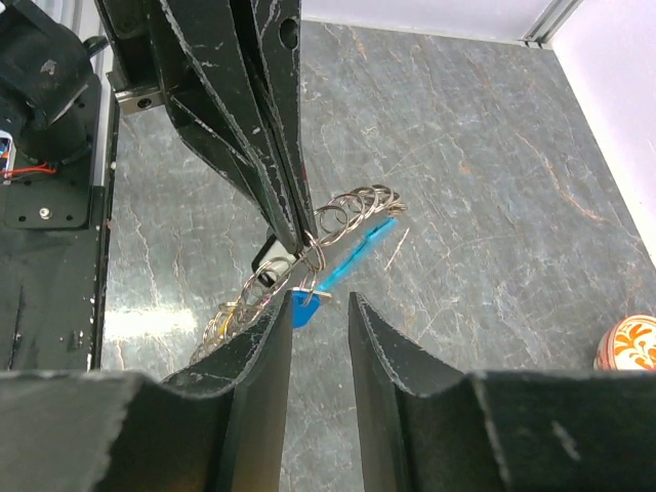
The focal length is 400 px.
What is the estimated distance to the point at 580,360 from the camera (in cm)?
46.9

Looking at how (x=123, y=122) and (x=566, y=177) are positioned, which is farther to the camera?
(x=566, y=177)

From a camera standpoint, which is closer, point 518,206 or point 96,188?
point 96,188

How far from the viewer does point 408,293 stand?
0.45 meters

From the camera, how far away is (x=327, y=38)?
23.13 inches

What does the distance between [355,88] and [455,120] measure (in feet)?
0.51

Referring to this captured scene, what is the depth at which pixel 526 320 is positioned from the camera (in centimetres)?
47.3

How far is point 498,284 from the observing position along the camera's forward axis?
1.591 ft

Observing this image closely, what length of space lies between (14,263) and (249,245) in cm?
21.6

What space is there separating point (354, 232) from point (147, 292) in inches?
11.08

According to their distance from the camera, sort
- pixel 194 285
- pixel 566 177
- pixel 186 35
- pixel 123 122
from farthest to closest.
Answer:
pixel 566 177, pixel 123 122, pixel 194 285, pixel 186 35

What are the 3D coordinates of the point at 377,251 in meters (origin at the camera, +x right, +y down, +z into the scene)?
(0.059, 0.005, 0.464)

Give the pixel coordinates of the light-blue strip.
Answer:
(361, 249)

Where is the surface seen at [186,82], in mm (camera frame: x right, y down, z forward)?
(-55, -65, 157)

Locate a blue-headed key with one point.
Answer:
(303, 309)

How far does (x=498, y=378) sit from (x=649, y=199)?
2.386ft

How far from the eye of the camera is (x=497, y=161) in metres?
0.57

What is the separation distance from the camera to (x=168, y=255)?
406 mm

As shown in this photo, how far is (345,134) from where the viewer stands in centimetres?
52.2
